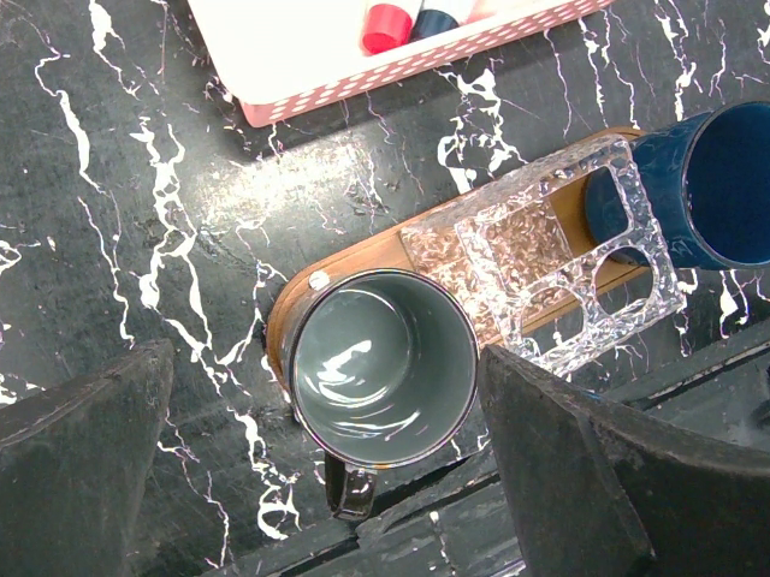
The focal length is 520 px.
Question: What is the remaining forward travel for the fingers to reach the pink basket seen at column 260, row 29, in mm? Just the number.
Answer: 251

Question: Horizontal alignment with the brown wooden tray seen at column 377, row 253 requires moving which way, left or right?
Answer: right

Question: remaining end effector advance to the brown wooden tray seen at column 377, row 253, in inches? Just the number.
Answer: 5.6

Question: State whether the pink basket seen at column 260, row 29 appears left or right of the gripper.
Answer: left

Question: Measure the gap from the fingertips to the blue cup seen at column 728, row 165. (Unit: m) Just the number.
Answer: 0.310

